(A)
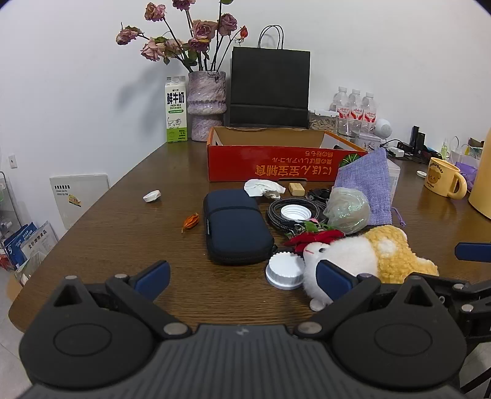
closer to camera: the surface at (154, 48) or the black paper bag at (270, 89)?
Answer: the surface at (154, 48)
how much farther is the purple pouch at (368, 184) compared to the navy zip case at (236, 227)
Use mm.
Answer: 56 mm
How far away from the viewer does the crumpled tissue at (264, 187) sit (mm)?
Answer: 332 mm
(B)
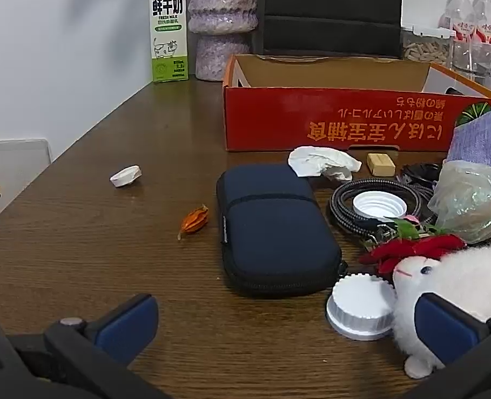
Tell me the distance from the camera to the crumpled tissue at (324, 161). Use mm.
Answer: 327 mm
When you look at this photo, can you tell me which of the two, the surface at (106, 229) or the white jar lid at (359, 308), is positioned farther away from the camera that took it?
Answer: the surface at (106, 229)
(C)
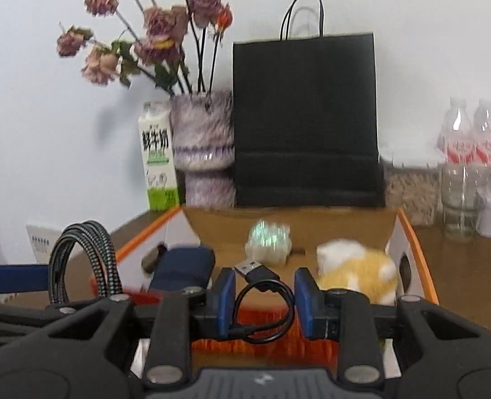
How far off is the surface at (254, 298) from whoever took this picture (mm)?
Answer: 388 mm
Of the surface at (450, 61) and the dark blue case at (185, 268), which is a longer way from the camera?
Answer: the surface at (450, 61)
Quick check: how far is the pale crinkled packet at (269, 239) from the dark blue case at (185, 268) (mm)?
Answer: 118 mm
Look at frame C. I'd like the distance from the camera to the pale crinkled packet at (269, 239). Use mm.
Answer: 438 mm
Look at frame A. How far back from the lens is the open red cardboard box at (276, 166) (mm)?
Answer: 420 mm
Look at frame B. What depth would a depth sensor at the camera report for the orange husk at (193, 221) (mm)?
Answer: 295 mm
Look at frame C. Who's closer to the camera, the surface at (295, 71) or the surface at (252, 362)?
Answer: the surface at (252, 362)
